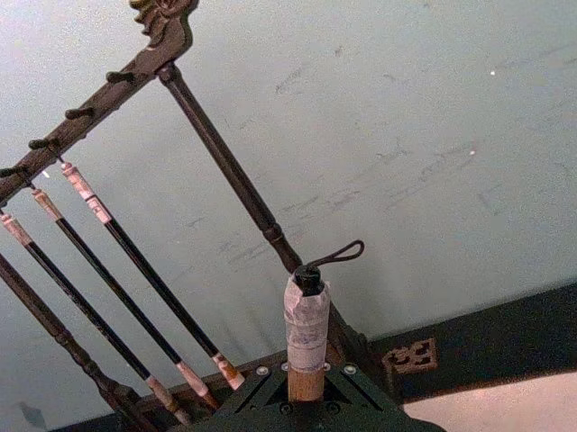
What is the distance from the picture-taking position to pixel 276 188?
359 mm

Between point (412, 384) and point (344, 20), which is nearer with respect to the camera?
point (344, 20)

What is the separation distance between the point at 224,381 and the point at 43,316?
183mm

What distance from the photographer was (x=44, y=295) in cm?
53.0

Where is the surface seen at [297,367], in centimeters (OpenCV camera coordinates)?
(0.3, 4.9, 11.4)

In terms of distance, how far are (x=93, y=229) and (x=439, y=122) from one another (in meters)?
0.412

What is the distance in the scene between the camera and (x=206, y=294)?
448 mm

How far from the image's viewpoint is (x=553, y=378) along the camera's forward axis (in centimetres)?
26.0

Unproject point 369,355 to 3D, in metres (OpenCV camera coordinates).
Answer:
(0.071, 0.119, 0.303)

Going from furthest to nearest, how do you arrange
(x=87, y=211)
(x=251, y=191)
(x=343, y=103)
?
1. (x=87, y=211)
2. (x=343, y=103)
3. (x=251, y=191)

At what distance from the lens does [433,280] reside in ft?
1.192

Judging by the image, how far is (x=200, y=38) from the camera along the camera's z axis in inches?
12.30

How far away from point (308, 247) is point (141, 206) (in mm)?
199

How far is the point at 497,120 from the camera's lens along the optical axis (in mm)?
287

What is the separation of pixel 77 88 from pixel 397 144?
326mm

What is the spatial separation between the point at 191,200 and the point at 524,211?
325mm

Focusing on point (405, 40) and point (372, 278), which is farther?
point (372, 278)

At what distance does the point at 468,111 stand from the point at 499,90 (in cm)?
2.6

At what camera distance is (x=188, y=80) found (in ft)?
1.087

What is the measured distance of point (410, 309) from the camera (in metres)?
0.385

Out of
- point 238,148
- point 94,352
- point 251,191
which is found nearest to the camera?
point 251,191

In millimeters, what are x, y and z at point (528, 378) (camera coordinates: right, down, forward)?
(186, 125, 269)

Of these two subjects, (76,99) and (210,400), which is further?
(76,99)
